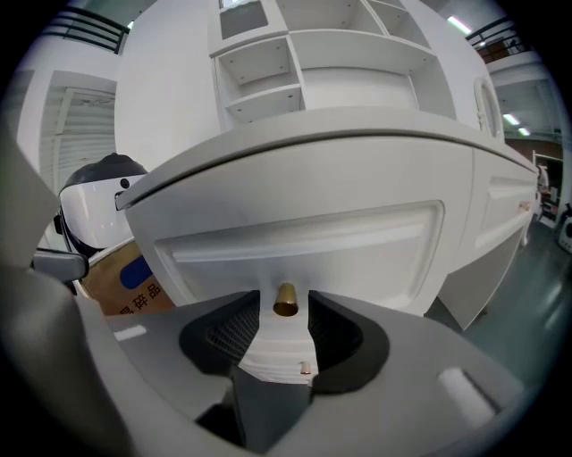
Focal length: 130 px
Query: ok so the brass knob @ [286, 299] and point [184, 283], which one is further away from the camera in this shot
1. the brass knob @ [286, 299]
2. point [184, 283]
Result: 2
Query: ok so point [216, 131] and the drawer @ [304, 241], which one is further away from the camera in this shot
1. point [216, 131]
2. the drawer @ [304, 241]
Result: 1
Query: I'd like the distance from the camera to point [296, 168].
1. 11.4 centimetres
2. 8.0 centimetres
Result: 2
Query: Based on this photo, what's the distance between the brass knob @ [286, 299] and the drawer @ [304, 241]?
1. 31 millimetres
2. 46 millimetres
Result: 2
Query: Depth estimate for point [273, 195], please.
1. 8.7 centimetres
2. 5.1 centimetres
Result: 1
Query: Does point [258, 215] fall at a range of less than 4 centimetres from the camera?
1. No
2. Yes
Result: 1
